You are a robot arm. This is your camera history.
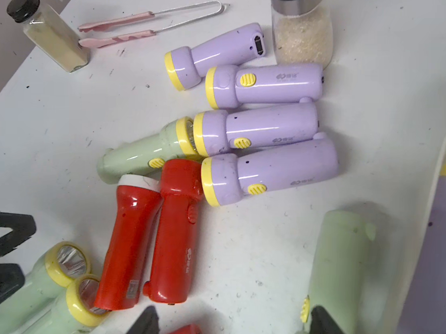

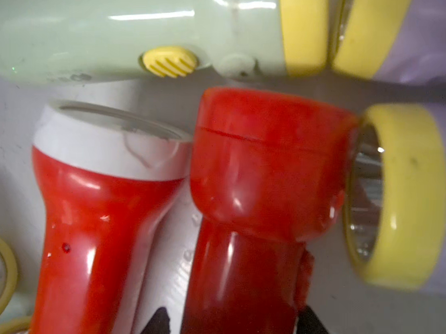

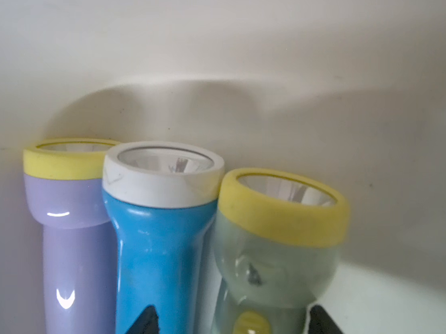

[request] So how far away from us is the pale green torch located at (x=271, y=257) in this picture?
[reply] 80 mm.
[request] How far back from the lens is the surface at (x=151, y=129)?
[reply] 141 mm.
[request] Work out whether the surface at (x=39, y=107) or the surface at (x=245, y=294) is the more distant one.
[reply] The surface at (x=39, y=107).
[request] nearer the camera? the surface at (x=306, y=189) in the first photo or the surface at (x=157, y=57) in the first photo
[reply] The surface at (x=306, y=189) in the first photo.
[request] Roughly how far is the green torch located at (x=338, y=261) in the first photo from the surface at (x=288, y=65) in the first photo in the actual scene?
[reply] 177 mm.
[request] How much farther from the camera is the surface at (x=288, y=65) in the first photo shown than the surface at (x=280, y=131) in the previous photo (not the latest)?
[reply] 207 mm.
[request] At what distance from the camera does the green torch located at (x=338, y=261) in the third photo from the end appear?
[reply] 191 mm.
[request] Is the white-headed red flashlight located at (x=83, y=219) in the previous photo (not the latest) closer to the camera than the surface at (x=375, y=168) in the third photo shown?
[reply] Yes.
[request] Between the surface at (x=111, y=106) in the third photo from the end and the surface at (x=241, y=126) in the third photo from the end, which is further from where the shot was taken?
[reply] The surface at (x=111, y=106) in the third photo from the end.
